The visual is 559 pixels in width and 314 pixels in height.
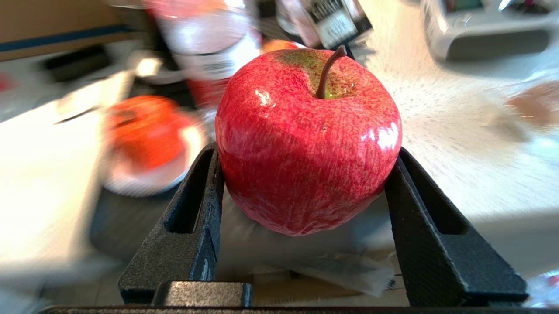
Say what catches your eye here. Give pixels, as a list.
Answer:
- red apple (308, 140)

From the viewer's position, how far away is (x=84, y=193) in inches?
12.20

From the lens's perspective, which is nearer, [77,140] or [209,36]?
[209,36]

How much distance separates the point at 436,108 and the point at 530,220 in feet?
0.465

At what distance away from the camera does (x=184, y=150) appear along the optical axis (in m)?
0.310

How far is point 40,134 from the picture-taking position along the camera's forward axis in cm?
36.9

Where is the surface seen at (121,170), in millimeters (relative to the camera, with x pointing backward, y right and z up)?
(-298, -167, -18)

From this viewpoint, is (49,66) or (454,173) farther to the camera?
(49,66)

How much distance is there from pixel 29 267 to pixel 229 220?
195 mm

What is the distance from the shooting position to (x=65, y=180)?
322 millimetres

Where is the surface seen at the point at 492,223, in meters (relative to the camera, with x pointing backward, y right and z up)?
(-0.248, 0.192, -0.063)

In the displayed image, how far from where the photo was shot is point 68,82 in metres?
0.430

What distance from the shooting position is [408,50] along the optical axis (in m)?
0.382

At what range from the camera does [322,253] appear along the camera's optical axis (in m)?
0.242

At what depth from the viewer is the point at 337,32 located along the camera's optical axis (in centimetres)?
35.9

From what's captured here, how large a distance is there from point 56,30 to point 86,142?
25.4cm

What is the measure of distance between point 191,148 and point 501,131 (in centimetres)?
33.7

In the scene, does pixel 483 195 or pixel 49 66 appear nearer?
pixel 483 195
